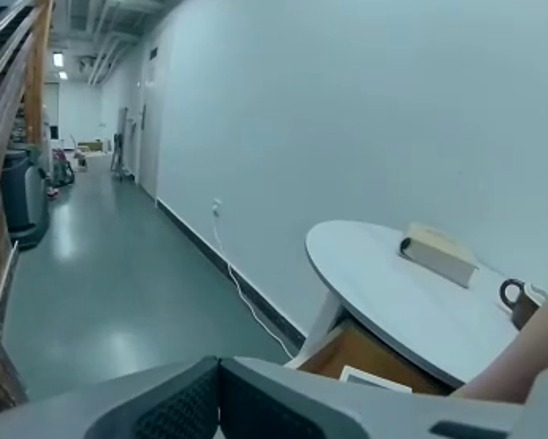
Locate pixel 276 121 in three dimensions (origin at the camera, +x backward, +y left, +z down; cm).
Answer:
(-116.0, -2.3, -48.1)

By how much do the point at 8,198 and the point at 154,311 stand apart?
1.226 m

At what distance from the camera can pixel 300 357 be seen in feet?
1.122

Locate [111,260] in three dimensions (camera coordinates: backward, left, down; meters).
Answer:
(-1.335, 1.076, 0.266)

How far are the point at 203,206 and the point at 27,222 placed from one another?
1.305m

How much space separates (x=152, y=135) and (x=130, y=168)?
1098 mm

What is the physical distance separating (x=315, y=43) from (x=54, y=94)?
4470 millimetres

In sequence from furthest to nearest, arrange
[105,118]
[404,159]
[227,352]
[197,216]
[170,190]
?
[105,118], [170,190], [197,216], [227,352], [404,159]

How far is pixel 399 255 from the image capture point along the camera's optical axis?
485 mm

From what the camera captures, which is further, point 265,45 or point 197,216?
point 197,216

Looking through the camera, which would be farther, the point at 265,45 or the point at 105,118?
the point at 105,118

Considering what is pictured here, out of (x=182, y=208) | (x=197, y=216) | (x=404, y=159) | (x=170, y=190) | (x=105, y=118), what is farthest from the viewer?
(x=105, y=118)

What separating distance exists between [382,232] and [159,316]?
41.86 inches

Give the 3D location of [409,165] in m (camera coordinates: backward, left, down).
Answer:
(-0.771, -0.446, -0.178)

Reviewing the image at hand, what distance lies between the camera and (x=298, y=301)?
1131mm

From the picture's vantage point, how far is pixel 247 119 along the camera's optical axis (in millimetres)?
1304

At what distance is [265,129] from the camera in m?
1.219

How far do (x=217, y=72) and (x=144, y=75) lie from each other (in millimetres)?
1944

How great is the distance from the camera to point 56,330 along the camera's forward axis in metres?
0.719

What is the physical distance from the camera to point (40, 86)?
1.295m

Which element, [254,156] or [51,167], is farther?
[51,167]

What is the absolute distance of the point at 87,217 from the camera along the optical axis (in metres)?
1.788

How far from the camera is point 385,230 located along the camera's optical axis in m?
0.654
